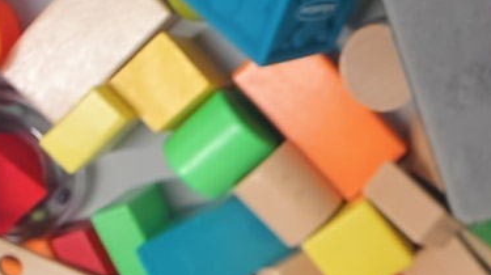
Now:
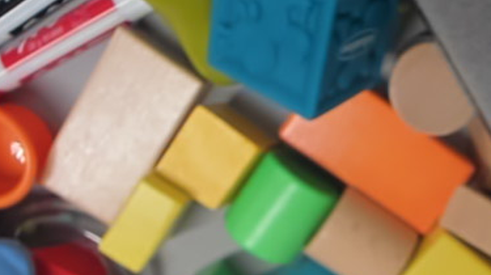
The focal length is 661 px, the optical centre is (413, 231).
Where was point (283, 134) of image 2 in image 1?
[237, 78]
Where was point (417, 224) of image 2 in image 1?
[342, 188]
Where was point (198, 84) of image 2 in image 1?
[166, 13]
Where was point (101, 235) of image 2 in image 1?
[44, 132]
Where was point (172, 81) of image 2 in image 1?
[142, 5]
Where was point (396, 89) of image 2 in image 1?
[346, 59]
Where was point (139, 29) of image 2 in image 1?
out of view
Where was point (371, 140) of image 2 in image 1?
[316, 102]
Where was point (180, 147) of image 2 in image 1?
[137, 67]
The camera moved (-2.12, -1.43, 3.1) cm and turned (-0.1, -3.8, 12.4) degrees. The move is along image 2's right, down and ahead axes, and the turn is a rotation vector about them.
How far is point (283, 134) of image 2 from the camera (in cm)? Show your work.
In image 1: (237, 78)
Lens distortion: small
Corrected for the turn = (237, 78) rotated by (0.1, 3.8, -12.4) degrees = (255, 115)
Disparity in x = 255 - 283 = -28 px
Pixels from centre = 255 - 413 = -158 px
Depth = (focal length · move right - pixels from centre · move ahead) / disparity = (661 · (-2.12) - (-158) · 3.1) / (-28) = (-1401.32 - (-489.8)) / (-28) = -911.52 / (-28) = 32.6 cm
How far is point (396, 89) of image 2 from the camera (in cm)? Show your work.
In image 1: (346, 59)
Lens distortion: small
Corrected for the turn = (346, 59) rotated by (0.1, 3.8, -12.4) degrees = (354, 72)
Disparity in x = 354 - 396 = -42 px
Pixels from centre = 354 - 413 = -59 px
Depth = (focal length · move right - pixels from centre · move ahead) / disparity = (661 · (-2.12) - (-59) · 3.1) / (-42) = (-1401.32 - (-182.9)) / (-42) = -1218.42 / (-42) = 29.0 cm
